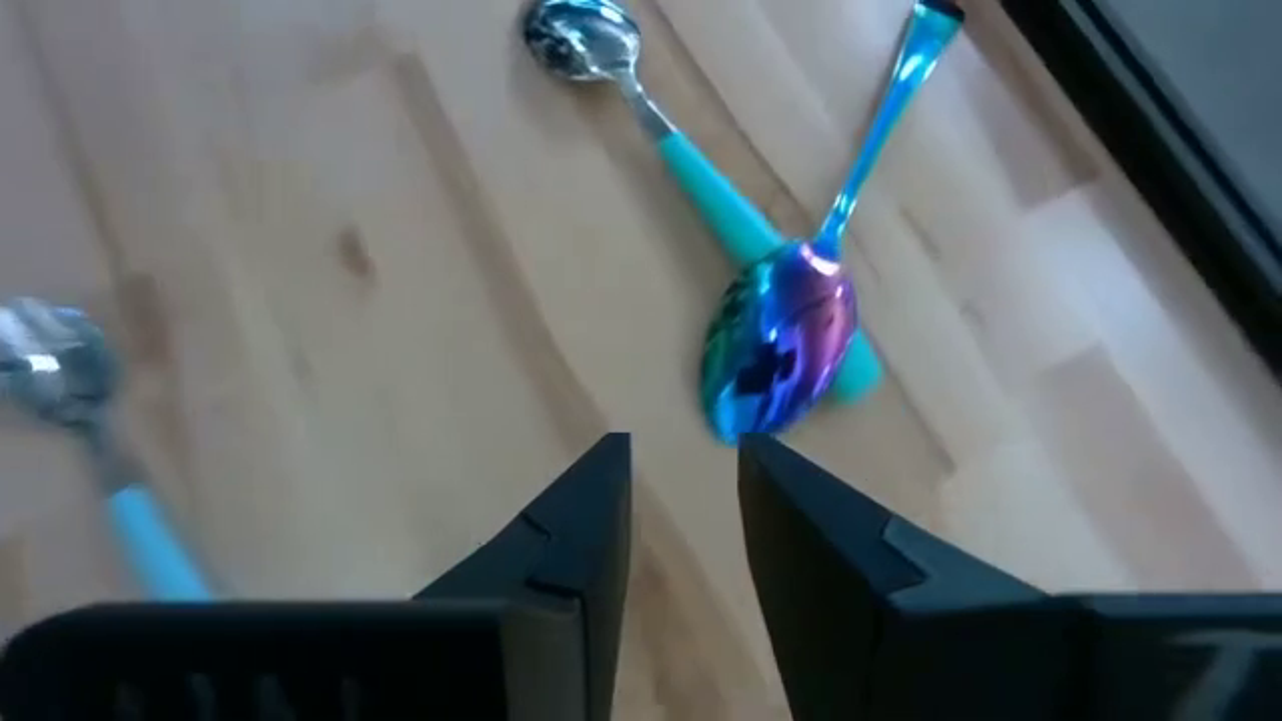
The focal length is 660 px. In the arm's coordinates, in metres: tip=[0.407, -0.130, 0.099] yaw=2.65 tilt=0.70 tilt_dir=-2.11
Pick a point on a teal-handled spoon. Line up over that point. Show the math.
Teal-handled spoon: pixel (672, 149)
Spot straight below the gripper: (659, 527)
Gap right in the picture ≈ 0.005 m
Gap up in the picture ≈ 0.130 m
Picture right, in the arm's axes = (cos(yaw), sin(yaw)) = (cos(2.65), sin(2.65)) = (-0.882, 0.472)
Picture up, in the arm's axes = (-sin(yaw), cos(yaw)) = (-0.472, -0.882)
Move = gap right × picture right + gap up × picture up = 0.005 × (-0.882, 0.472) + 0.130 × (-0.472, -0.882) = (-0.066, -0.112) m
Goal = tip + move = (0.407, -0.130) + (-0.066, -0.112) = (0.341, -0.242) m
Distance to move = √((-0.066)² + (-0.112)²) = 0.130 m
Lined up already (within 0.02 m)? 0.130 ≥ 0.02, so no
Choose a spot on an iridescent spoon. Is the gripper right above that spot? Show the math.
Iridescent spoon: pixel (786, 347)
Spot straight below the gripper: (659, 527)
Gap right in the picture ≈ 0.039 m
Gap up in the picture ≈ 0.054 m
Picture right, in the arm's axes = (cos(yaw), sin(yaw)) = (cos(2.65), sin(2.65)) = (-0.882, 0.472)
Picture up, in the arm's axes = (-sin(yaw), cos(yaw)) = (-0.472, -0.882)
Move = gap right × picture right + gap up × picture up = 0.039 × (-0.882, 0.472) + 0.054 × (-0.472, -0.882) = (-0.060, -0.029) m
Goal = tip + move = (0.407, -0.130) + (-0.060, -0.029) = (0.347, -0.159) m
Distance to move = √((-0.060)² + (-0.029)²) = 0.067 m
Lined up (within 0.02 m)? 0.067 ≥ 0.02, so no
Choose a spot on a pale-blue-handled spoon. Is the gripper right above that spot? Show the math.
Pale-blue-handled spoon: pixel (81, 429)
Spot straight below the gripper: (659, 527)
Gap right in the picture ≈ -0.175 m
Gap up in the picture ≈ 0.028 m
Picture right, in the arm's axes = (cos(yaw), sin(yaw)) = (cos(2.65), sin(2.65)) = (-0.882, 0.472)
Picture up, in the arm's axes = (-sin(yaw), cos(yaw)) = (-0.472, -0.882)
Move = gap right × picture right + gap up × picture up = -0.175 × (-0.882, 0.472) + 0.028 × (-0.472, -0.882) = (0.141, -0.107) m
Goal = tip + move = (0.407, -0.130) + (0.141, -0.107) = (0.548, -0.237) m
Distance to move = √(0.141² + (-0.107)²) = 0.177 m
Lined up (within 0.02 m)? 0.177 ≥ 0.02, so no
